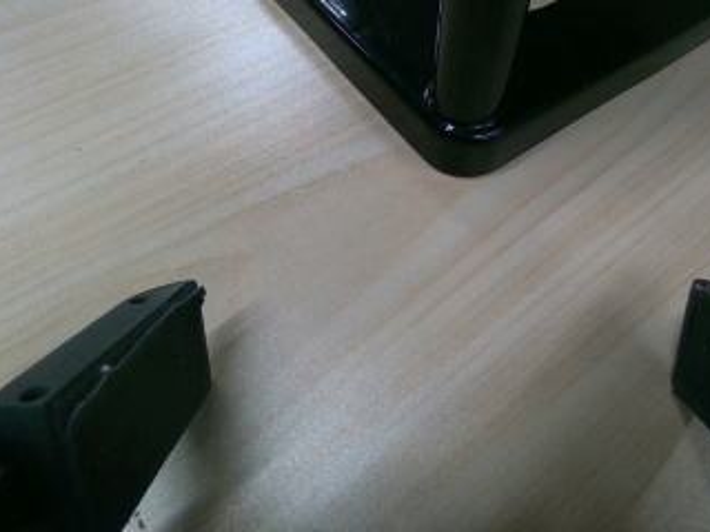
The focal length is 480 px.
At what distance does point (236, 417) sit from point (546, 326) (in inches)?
2.61

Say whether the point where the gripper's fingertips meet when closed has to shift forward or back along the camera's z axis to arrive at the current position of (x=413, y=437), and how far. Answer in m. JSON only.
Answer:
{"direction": "back", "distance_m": 0.020}

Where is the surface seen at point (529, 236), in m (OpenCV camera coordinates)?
(0.041, -0.007, 0.109)

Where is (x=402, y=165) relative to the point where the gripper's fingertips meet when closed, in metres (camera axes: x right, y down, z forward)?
(-0.007, -0.033, 0.008)

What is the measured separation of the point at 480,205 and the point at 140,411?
0.271 ft

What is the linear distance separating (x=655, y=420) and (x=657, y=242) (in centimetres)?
4.1

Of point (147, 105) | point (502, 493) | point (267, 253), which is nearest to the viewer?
point (502, 493)

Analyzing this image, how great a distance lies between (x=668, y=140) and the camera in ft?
0.388

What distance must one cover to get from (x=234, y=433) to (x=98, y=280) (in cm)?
4.8

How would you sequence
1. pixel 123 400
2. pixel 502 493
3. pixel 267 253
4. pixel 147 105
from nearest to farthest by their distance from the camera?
pixel 123 400 < pixel 502 493 < pixel 267 253 < pixel 147 105

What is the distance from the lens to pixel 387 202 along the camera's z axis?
0.116m

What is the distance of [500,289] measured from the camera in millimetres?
104

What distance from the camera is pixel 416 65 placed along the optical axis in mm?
117

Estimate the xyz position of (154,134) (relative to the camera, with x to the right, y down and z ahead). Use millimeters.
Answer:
(-52, -35, 130)

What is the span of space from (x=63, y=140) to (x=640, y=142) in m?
0.150

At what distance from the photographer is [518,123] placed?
10.8 centimetres

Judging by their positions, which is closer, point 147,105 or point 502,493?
point 502,493

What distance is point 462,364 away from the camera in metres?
0.097

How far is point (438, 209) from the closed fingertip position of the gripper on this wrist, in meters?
0.021

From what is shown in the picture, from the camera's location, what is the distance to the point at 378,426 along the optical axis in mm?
93

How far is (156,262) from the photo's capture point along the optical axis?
0.113 meters

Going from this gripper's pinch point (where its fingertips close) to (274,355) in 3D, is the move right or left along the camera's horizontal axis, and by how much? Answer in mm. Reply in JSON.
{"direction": "left", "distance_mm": 35}

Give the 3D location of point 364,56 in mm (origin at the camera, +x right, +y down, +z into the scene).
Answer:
(3, -53, 122)

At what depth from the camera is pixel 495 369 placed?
97 millimetres

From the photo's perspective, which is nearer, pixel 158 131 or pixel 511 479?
pixel 511 479

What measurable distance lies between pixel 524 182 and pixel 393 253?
0.124 feet
